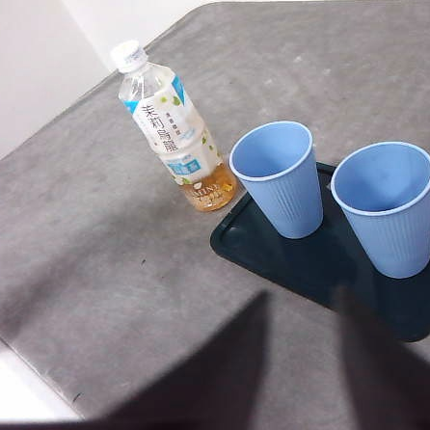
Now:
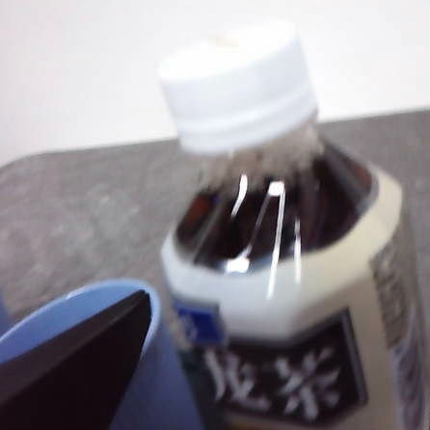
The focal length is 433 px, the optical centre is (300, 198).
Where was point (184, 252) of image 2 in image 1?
out of view
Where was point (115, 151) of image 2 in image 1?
[291, 8]
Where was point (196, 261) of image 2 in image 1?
out of view
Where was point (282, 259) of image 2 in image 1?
out of view
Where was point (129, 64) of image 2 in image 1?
out of view
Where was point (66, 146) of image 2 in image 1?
out of view
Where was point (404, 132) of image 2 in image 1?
out of view
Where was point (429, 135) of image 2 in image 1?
out of view
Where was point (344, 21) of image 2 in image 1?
out of view
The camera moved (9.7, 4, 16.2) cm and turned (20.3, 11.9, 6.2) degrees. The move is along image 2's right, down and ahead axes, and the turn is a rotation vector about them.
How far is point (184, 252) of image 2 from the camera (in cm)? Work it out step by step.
Same point in image 1: out of view, so can't triangulate
Depth: about 10.4 cm
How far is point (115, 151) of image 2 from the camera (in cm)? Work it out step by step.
Same point in image 1: (291, 8)
Lens distortion: small
With the camera's turn undone = (291, 8) rotated by (-20.3, -11.9, -6.2) degrees = (192, 176)
Shift in x = 192 - 115 = 77 px
Pixels from centre = 192 - 300 = -108 px
Depth = (focal length * move right - pixels from centre * move ahead) / shift = (433 * 9.7 - (-108) * 16.2) / 77 = (4200.1 - (-1749.6)) / 77 = 5949.7 / 77 = 77.3 cm
